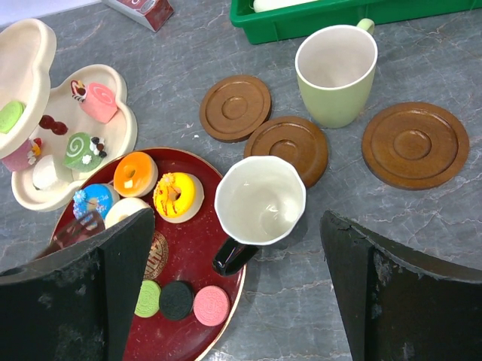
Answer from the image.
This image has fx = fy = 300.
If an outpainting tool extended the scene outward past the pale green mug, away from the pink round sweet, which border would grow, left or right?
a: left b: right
b
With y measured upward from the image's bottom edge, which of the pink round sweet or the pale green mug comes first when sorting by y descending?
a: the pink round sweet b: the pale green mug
b
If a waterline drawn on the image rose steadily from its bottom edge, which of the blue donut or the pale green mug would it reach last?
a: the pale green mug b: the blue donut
a
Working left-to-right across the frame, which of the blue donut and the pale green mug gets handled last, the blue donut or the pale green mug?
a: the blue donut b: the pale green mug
b
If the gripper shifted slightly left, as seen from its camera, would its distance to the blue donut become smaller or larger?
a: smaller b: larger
a
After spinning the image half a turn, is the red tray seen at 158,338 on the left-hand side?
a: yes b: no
b
